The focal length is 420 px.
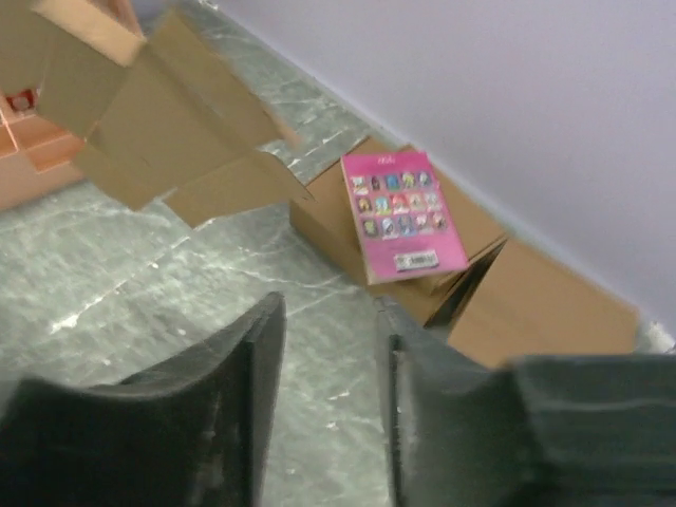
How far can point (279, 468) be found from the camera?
47.5 cm

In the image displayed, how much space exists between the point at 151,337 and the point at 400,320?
0.511m

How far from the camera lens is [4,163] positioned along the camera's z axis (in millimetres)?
563

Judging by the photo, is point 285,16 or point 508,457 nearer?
point 508,457

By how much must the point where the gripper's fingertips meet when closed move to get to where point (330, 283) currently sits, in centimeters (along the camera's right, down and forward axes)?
(-2.0, 3.1, 45.2)

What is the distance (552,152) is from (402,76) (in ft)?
0.878

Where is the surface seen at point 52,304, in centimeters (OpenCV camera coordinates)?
(-39.1, 7.2, 54.7)

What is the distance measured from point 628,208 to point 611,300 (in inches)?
4.84

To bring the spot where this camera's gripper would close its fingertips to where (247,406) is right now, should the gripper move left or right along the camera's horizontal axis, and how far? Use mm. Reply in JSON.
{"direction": "left", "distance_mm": 19}

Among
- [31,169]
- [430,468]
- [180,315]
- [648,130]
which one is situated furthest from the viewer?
[31,169]

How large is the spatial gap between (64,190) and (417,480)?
73.8cm

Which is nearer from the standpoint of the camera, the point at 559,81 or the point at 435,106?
the point at 559,81

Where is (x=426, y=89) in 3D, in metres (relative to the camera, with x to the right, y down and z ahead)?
(0.128, -0.257, 0.660)

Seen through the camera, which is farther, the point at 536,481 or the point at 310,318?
the point at 310,318

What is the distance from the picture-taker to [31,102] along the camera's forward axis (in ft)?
2.308

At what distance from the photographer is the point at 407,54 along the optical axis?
645 mm

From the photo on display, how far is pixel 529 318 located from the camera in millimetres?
483

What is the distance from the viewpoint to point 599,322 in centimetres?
49.5

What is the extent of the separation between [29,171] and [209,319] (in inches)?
13.59

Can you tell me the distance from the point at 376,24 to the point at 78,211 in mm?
543

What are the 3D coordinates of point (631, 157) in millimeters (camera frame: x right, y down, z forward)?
(344, -112, 496)

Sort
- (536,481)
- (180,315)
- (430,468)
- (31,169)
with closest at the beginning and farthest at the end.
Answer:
1. (536,481)
2. (430,468)
3. (180,315)
4. (31,169)

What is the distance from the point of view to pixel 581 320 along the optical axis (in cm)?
49.3

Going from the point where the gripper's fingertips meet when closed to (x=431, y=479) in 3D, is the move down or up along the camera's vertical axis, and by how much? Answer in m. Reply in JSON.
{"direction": "down", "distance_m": 0.019}

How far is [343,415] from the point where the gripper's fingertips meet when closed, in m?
0.407

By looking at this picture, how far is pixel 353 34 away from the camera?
699mm

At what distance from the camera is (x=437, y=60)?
0.613 meters
